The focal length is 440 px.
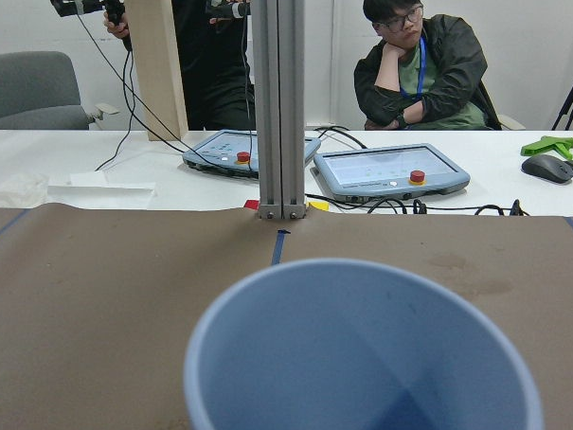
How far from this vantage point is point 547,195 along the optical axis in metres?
0.90

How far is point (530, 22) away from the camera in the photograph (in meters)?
2.20

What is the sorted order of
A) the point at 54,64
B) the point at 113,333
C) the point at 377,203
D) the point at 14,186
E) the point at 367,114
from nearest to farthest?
the point at 113,333
the point at 377,203
the point at 14,186
the point at 367,114
the point at 54,64

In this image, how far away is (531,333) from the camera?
0.42 meters

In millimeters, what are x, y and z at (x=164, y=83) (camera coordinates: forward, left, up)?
(1172, 327, 351)

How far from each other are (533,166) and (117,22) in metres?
1.12

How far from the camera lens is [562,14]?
2.17 m

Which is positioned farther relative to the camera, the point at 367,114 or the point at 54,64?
the point at 54,64

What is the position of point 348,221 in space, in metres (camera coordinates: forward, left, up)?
(0.620, -0.087, -0.009)

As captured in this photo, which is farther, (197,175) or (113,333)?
(197,175)

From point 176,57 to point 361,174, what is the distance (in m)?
0.63

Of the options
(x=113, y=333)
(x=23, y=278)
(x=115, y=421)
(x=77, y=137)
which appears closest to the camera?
(x=115, y=421)

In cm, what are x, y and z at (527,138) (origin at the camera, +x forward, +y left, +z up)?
(118.8, -65.9, 20.9)

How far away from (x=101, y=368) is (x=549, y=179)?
951 mm

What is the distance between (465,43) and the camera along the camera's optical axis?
1574 millimetres

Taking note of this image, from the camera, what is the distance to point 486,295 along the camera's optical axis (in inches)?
18.68

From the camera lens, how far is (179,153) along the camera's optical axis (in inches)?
45.35

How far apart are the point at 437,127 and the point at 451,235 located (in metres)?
1.12

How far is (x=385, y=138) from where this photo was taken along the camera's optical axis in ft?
3.89

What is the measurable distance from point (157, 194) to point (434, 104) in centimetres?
107.2

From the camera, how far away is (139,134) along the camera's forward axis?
1.30 m

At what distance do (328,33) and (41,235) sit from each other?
201.6 centimetres
